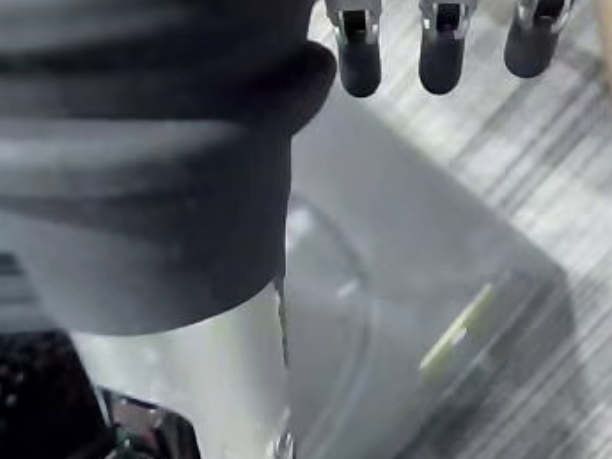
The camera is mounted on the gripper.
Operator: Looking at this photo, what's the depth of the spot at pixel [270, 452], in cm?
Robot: About 8.4 cm
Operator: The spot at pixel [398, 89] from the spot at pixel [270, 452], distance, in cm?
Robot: About 62.6 cm
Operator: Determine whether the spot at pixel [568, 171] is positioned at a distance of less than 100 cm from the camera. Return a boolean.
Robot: True
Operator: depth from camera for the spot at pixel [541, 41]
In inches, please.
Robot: About 5.7 in
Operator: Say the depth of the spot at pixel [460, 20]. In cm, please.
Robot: About 14.7 cm
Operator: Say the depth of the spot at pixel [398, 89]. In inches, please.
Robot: About 26.0 in
